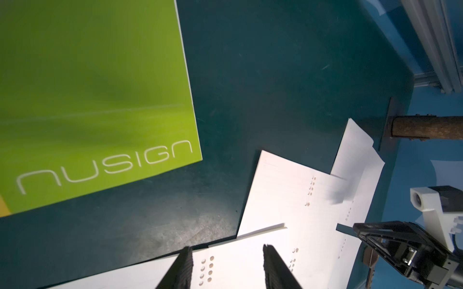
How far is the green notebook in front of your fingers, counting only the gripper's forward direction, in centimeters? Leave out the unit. 6.4
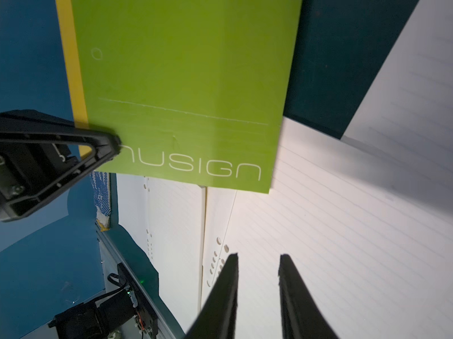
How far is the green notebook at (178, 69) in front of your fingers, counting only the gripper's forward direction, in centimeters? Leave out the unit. 8.1
